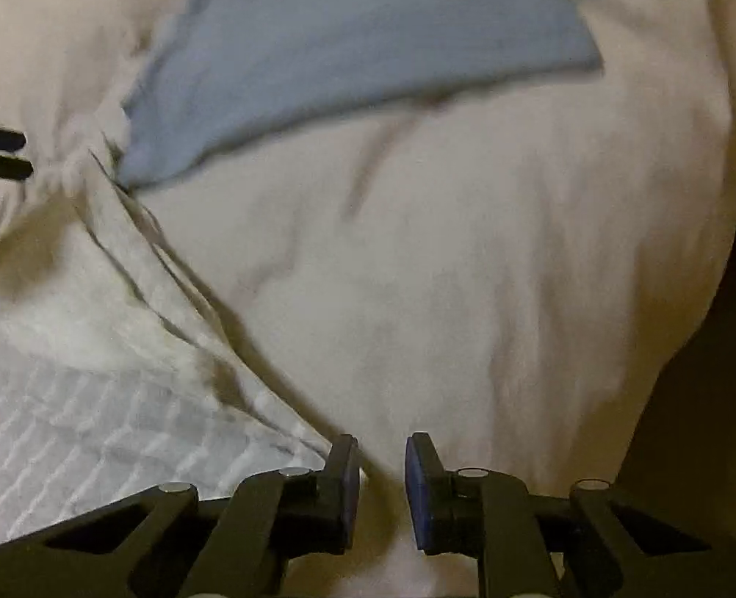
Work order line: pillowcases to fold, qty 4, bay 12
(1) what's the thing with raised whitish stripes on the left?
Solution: It's a piece of pale grey and white textured cloth, maybe a blanket or cover.
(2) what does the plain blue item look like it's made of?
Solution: Soft fabric
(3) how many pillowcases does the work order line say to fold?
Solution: 4 pillowcases
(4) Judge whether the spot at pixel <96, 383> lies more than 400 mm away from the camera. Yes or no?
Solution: No
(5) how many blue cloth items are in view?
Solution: Just one
